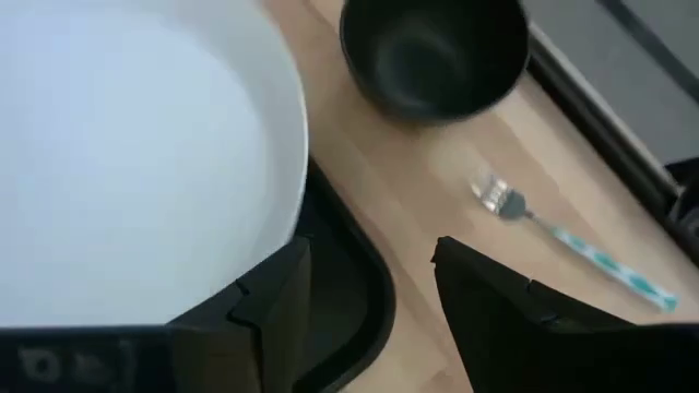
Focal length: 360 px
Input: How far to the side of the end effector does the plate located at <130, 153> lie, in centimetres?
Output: 14.3 cm to the left.
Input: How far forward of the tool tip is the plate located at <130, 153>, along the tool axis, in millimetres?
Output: About 114 mm.
